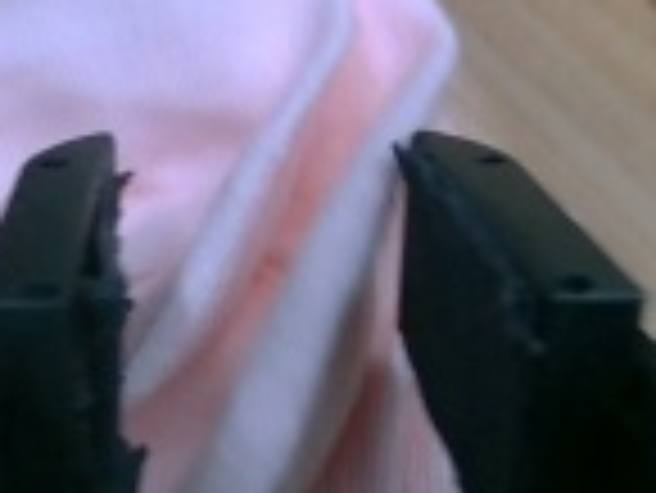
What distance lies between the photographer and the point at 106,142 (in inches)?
3.65

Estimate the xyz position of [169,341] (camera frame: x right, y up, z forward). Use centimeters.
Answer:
(-1.6, -0.9, 9.7)

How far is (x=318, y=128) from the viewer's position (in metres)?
0.106

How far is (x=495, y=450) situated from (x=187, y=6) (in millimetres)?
63

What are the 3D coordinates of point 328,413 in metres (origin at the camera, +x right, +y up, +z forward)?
(0.000, -0.016, 0.101)

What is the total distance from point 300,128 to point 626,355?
0.145 ft

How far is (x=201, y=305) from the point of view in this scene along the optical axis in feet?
0.320

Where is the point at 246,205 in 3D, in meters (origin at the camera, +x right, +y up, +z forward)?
(-0.009, 0.004, 0.100)

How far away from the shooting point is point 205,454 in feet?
0.318

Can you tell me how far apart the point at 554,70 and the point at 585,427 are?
10.1 cm

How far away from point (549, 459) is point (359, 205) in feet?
0.111

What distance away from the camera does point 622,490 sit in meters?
0.074

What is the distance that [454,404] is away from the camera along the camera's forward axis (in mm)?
84

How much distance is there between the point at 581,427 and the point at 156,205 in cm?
5.5

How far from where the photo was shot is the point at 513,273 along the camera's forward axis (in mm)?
75

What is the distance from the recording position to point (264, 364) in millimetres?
98

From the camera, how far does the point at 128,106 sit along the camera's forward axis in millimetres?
111
